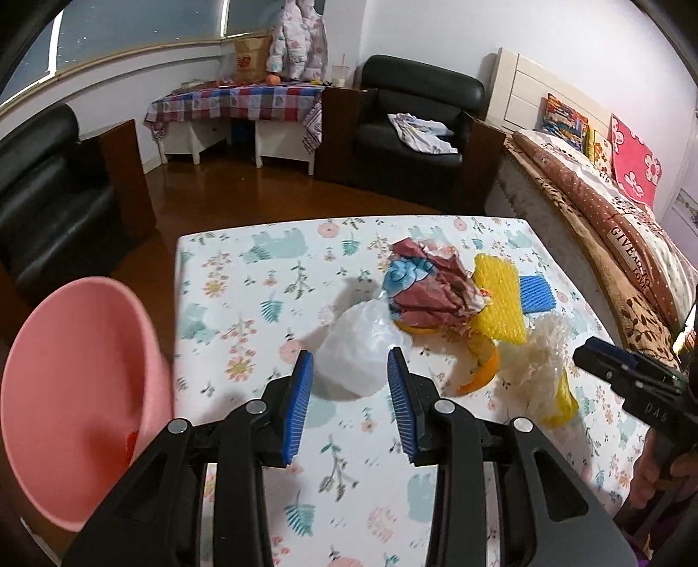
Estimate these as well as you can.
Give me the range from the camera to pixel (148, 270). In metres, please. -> Close to 0.843 metres.
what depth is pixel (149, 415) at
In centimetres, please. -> It's about 11.0 centimetres away.
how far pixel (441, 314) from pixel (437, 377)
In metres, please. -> Estimated: 0.052 metres.
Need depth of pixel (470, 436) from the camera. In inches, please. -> About 2.4 inches from the camera.
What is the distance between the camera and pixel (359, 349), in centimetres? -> I'd say 16.4 centimetres.
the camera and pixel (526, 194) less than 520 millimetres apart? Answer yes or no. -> no
